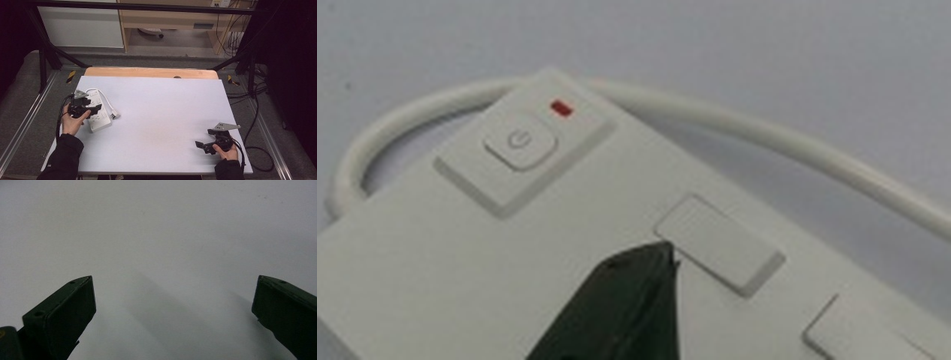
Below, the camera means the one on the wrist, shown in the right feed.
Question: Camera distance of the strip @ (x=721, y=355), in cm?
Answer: 14.7 cm.

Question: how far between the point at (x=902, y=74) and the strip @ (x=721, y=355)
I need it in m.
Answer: 0.121 m.

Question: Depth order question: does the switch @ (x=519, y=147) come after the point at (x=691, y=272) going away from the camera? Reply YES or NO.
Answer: YES.

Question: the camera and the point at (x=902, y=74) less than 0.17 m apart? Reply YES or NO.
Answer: NO.

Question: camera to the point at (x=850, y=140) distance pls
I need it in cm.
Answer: 20.8 cm.

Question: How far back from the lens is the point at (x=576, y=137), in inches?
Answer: 7.4 in.

